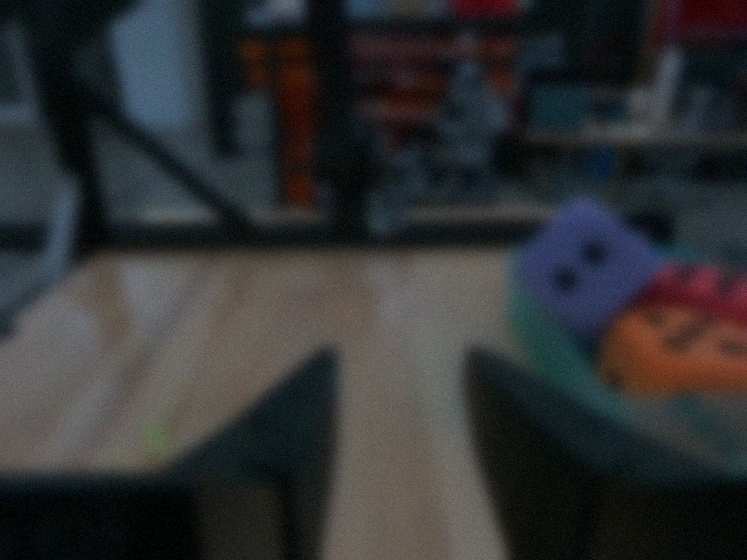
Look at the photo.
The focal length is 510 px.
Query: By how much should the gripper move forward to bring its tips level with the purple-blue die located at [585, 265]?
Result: Approximately 247 mm.
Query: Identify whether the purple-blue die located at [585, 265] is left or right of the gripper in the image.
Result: Should be right.
